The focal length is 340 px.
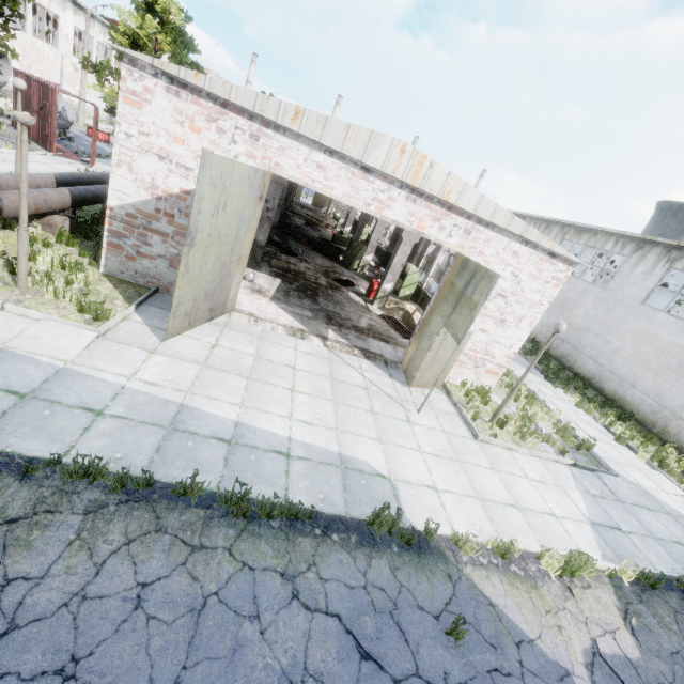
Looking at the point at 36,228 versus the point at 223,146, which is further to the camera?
the point at 36,228

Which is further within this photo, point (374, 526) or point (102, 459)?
point (374, 526)

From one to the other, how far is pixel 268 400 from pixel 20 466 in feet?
12.5

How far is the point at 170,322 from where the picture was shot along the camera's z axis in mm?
7195

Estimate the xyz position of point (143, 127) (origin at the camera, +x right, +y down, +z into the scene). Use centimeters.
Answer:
(-453, -490, 781)

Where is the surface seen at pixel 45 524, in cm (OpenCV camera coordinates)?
(-324, 199, 373)

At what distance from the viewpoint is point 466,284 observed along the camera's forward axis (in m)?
8.62

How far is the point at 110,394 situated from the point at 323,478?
3787 mm

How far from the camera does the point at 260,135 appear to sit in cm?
808

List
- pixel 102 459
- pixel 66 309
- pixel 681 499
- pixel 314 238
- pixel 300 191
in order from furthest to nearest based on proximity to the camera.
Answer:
pixel 300 191 > pixel 314 238 > pixel 681 499 > pixel 66 309 > pixel 102 459

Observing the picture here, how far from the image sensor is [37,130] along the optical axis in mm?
18875

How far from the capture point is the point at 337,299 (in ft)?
48.6

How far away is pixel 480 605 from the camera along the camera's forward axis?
4.75 metres

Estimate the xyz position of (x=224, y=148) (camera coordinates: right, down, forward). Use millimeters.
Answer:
(-2780, -4608, 8125)

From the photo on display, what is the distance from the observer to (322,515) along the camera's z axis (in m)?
5.17

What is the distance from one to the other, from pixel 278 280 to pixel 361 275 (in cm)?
847

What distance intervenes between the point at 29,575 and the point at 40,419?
222 centimetres

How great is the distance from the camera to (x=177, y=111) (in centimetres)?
774

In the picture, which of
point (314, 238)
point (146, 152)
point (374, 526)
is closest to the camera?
point (374, 526)

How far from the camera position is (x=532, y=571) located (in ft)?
19.0

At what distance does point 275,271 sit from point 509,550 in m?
12.6

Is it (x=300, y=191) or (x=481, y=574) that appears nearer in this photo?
(x=481, y=574)

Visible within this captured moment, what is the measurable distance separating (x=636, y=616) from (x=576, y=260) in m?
8.33
